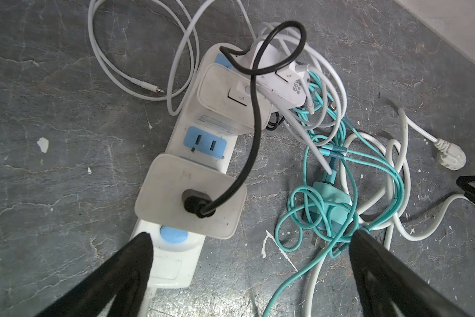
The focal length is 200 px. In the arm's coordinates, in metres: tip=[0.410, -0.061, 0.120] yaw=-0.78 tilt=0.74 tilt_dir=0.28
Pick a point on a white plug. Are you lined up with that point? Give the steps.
White plug: pixel (452, 156)
Spot straight below the gripper: (234, 232)
Offset right in the image: about 0.381 m
Offset up in the image: about 0.045 m
Image right, in the arm's axes = (cos(yaw), sin(yaw)) = (cos(-0.78), sin(-0.78)) = (0.711, -0.703)
Image up, in the arm's axes = (-sin(yaw), cos(yaw)) = (0.703, 0.711)
Move = offset right * image right + offset up * image up = 0.381 * (0.711, -0.703) + 0.045 * (0.703, 0.711) = (0.303, -0.236) m
New position = tip + move = (0.410, -0.061) + (0.303, -0.236) = (0.713, -0.297) m
Distance to move = sqrt(0.303^2 + (-0.236)^2) = 0.384 m
Lined up (within 0.02 m)? 0.384 >= 0.02, so no
